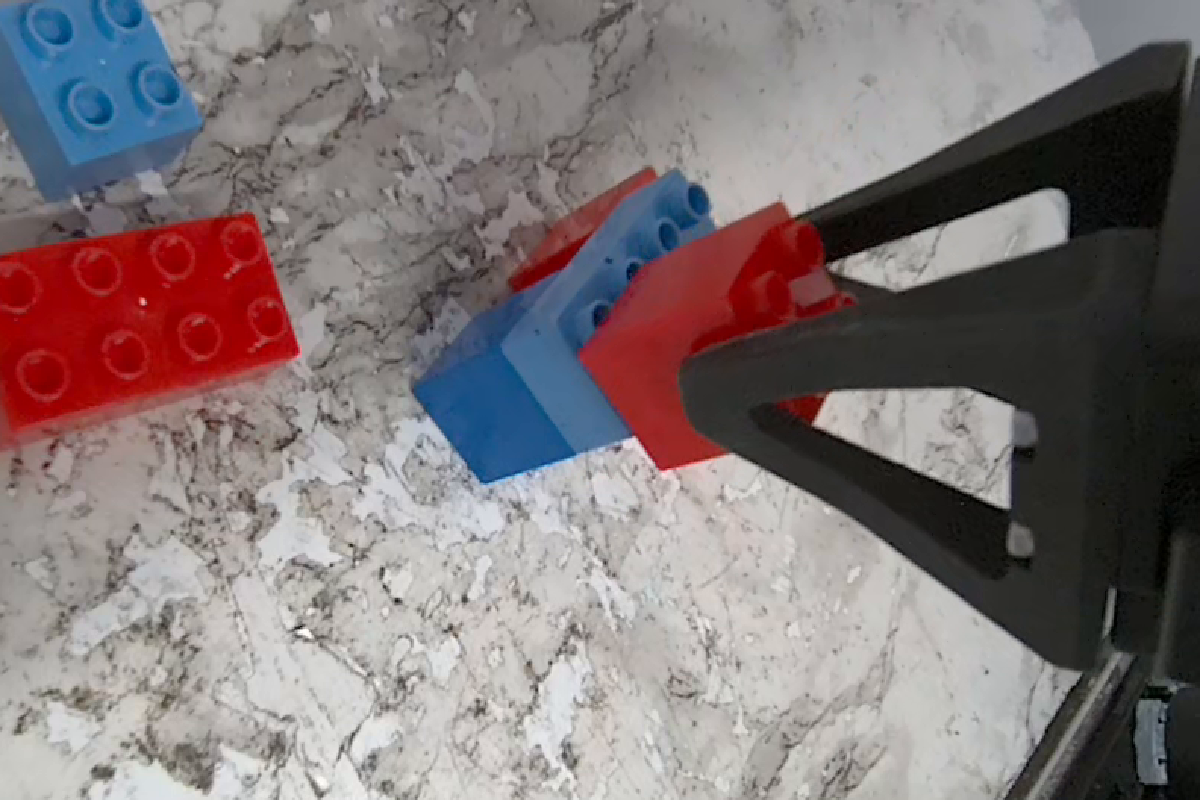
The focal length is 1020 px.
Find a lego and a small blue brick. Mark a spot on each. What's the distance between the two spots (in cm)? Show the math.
Lego: at (91, 328), depth: about 19.8 cm
Small blue brick: at (71, 56), depth: about 20.6 cm
Offset in the image plane: about 5.3 cm
Depth offset = 20.6 - 19.8 = 0.8 cm
Straight-line distance = sqrt(offset in the image plane^2 + depth offset^2) = sqrt(5.3^2 + 0.8^2) = 5.4 cm
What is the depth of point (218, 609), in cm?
22.8
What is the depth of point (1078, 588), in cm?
14.3
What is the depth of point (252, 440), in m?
0.239
